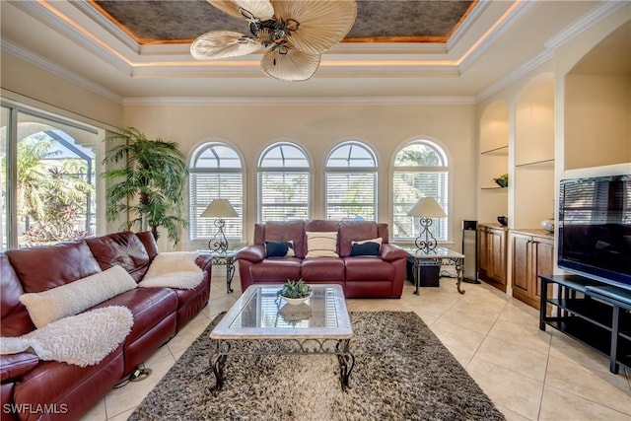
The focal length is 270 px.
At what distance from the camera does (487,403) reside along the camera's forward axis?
181 centimetres

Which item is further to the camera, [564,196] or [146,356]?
[564,196]

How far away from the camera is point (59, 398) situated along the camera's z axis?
148 cm

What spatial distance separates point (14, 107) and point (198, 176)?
2.32 meters

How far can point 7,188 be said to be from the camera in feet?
10.1

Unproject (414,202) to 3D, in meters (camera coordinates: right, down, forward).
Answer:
(1.77, -0.14, 4.92)

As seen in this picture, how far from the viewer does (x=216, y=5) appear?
1899mm

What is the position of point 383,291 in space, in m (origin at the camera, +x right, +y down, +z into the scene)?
(0.90, 1.08, 3.66)

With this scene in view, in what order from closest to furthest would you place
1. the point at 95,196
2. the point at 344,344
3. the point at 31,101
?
the point at 344,344
the point at 31,101
the point at 95,196

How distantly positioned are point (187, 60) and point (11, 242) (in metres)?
3.04

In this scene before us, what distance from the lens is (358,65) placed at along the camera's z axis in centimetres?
384

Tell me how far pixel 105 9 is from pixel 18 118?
1.62 m

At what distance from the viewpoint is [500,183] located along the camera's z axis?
14.4ft

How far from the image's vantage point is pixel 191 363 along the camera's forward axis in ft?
7.34

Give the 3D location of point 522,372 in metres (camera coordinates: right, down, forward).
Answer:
(1.62, 1.27, 2.15)

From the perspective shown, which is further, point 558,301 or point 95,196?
point 95,196

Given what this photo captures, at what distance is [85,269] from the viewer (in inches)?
93.3

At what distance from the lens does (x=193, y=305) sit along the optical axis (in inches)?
120

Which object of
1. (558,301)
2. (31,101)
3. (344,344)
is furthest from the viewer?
(31,101)

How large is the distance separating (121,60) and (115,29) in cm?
54

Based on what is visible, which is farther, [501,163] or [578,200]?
[501,163]

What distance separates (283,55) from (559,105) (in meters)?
3.04

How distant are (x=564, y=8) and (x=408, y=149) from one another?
2.59 m
